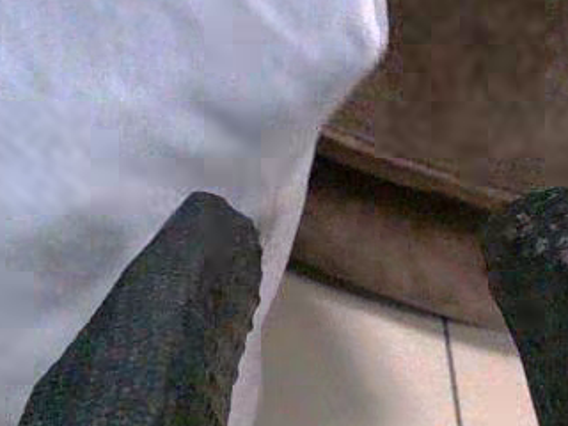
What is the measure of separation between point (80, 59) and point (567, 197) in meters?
0.104

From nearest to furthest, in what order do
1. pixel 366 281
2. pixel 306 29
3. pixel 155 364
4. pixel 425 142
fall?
pixel 155 364 → pixel 306 29 → pixel 425 142 → pixel 366 281

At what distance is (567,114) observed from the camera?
0.225m

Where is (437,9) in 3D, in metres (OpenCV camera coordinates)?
(0.046, -0.061, 0.208)

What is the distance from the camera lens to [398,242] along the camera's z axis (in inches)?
14.99

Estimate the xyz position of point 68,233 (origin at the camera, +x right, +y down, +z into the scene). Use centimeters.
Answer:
(-5.0, 0.5, 17.2)

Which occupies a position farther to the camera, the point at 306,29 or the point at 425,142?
the point at 425,142

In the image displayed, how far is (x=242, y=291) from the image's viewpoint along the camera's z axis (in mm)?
101

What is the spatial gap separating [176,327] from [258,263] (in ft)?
0.170

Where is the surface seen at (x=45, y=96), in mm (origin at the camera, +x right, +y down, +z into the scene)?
(-52, -25, 158)

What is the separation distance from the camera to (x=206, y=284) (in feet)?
0.260

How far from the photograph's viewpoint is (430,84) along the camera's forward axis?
0.231 m

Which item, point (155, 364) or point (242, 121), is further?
point (242, 121)

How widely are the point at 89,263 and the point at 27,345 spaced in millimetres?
50

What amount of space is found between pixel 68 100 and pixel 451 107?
132 mm

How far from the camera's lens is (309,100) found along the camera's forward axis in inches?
5.19

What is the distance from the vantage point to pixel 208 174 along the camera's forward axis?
0.155m

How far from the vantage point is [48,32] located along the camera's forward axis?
15.4 cm

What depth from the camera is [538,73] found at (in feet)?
0.705

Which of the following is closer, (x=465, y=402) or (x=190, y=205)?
(x=190, y=205)

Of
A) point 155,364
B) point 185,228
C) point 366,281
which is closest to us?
point 155,364

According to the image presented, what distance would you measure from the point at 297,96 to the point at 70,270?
0.268ft
